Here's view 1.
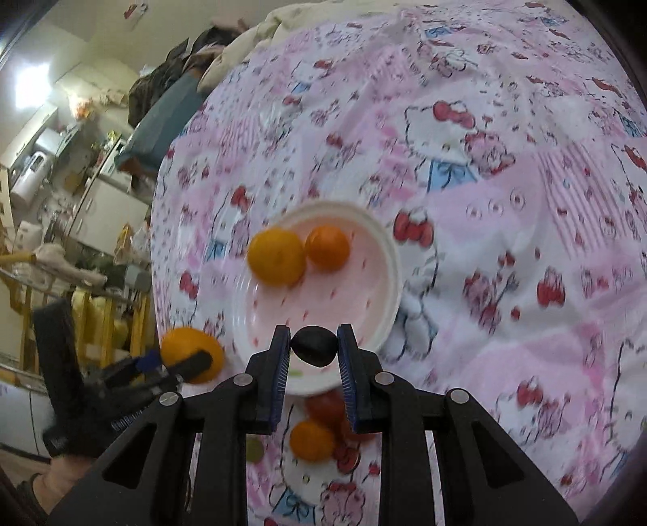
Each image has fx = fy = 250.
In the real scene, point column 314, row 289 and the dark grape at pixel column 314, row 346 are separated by 0.149 m, point to point.
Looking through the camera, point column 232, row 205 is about 0.373 m away.
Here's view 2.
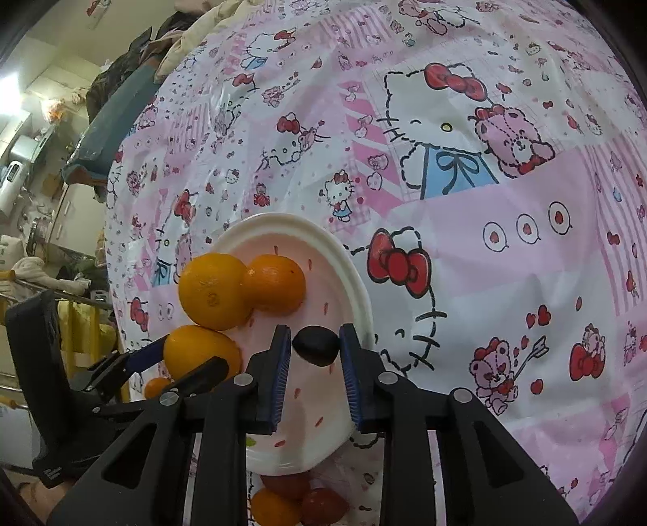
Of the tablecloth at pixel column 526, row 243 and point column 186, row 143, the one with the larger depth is point column 186, row 143.
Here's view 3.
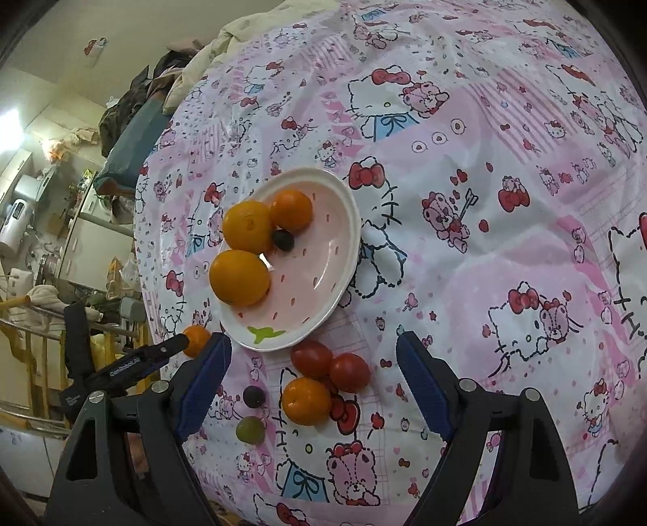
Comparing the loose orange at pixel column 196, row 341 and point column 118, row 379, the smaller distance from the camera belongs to point column 118, row 379.
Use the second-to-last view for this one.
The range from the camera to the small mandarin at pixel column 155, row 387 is 0.217 m.
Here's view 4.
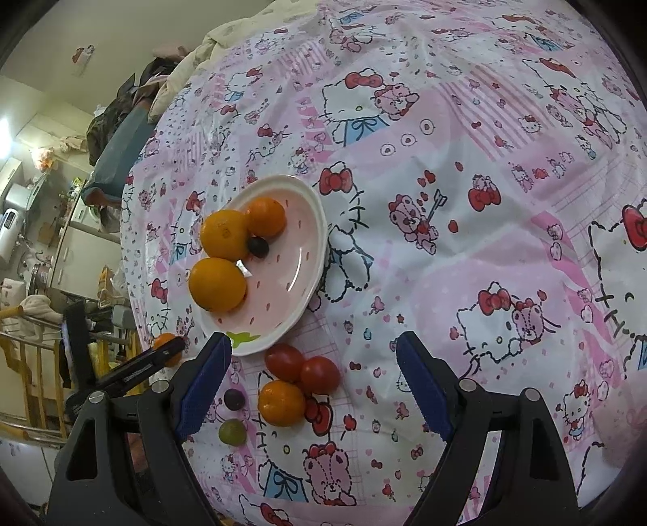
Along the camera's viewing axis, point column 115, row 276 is 1.571 m out.
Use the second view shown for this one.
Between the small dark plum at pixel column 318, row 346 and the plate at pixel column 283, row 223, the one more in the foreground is the small dark plum.
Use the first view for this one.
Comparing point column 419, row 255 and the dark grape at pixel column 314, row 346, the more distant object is point column 419, row 255.
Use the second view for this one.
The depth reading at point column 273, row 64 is 0.262 m.
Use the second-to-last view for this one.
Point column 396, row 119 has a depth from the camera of 0.218 m.
